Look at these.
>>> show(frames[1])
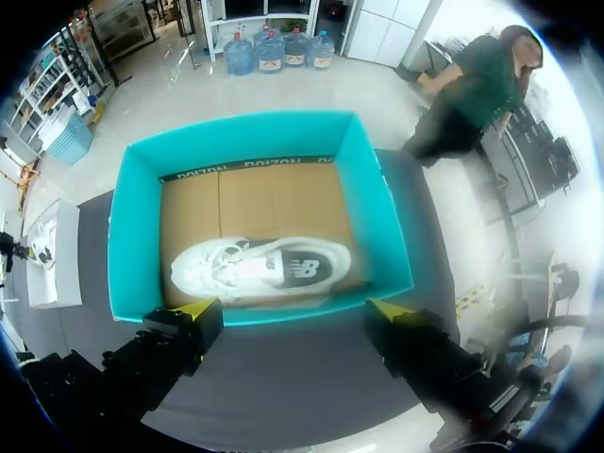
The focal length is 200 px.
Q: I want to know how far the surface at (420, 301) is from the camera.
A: 14.2 in
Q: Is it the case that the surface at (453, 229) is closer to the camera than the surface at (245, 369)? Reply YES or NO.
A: NO
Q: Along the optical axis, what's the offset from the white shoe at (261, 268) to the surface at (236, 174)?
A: 4.4 in
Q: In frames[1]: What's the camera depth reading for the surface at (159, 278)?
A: 12.4 in
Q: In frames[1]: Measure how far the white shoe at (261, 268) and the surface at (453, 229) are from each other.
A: 66.4 in
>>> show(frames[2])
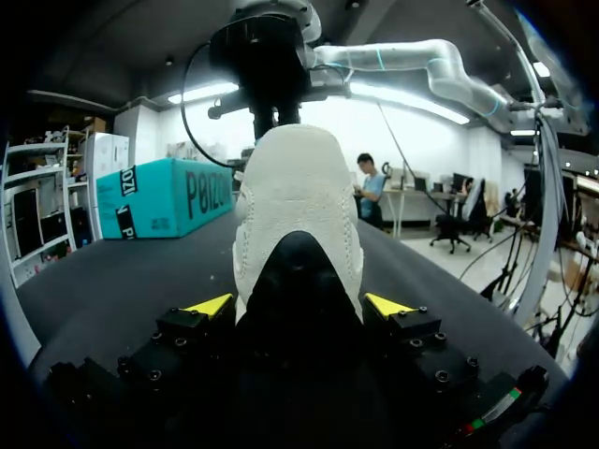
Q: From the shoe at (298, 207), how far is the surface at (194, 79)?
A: 144.6 in
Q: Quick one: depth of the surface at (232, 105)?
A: 6.3 in
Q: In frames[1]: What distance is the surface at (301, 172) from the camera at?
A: 16.0 in
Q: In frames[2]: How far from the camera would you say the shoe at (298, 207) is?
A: 3.0 in
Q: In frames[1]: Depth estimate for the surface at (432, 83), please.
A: 58.9 in
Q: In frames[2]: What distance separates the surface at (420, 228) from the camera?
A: 134.7 in
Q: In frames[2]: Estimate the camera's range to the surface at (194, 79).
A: 86.3 in
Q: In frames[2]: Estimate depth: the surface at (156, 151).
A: 114.7 in
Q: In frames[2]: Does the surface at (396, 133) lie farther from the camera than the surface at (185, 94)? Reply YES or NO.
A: YES
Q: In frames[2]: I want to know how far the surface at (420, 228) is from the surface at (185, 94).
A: 194.0 in
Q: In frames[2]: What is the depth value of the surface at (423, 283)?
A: 6.6 in
